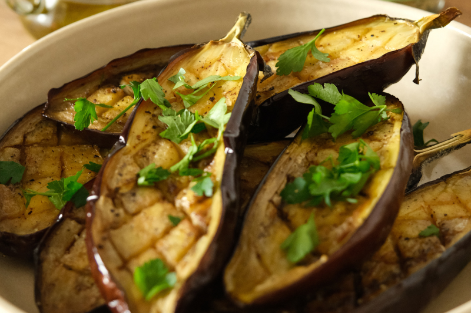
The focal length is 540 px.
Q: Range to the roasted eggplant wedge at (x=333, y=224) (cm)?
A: 24cm
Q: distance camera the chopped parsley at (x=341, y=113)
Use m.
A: 0.27m
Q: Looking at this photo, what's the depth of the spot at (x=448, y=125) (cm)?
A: 35cm
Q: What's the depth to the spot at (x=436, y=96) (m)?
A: 0.35m
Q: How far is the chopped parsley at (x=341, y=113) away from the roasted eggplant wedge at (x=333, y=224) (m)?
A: 0.06m
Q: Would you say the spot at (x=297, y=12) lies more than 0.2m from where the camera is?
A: yes
